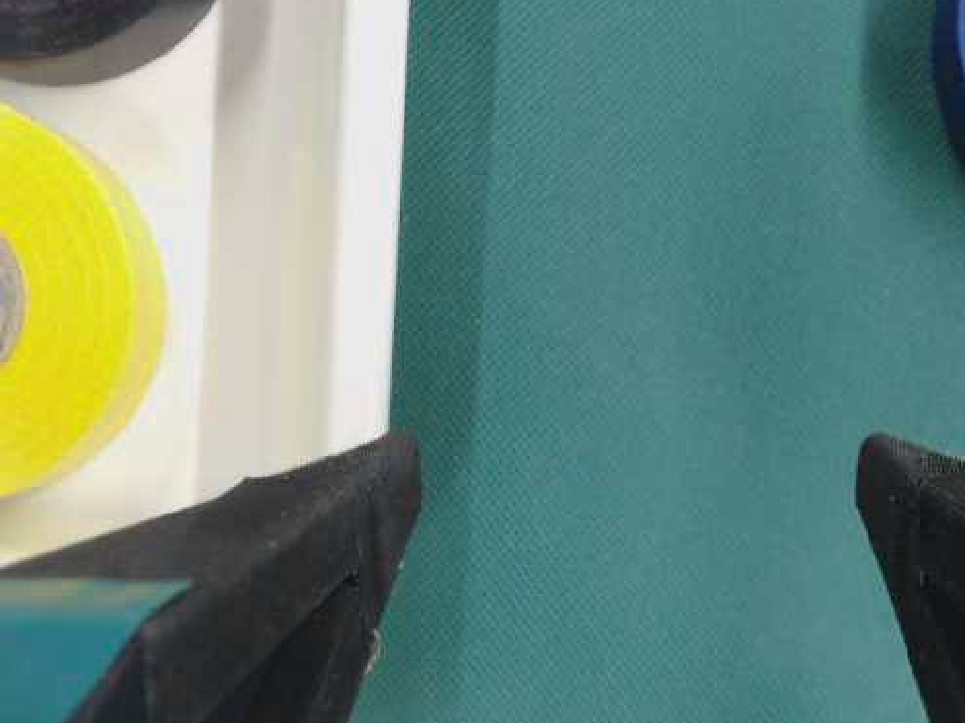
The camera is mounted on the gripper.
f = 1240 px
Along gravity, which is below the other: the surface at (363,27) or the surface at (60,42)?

surface at (60,42)

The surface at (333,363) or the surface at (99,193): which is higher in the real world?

surface at (333,363)

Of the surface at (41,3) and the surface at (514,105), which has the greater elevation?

surface at (41,3)

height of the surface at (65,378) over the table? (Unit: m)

0.019

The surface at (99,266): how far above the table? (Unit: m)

0.019

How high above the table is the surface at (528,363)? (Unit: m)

0.000

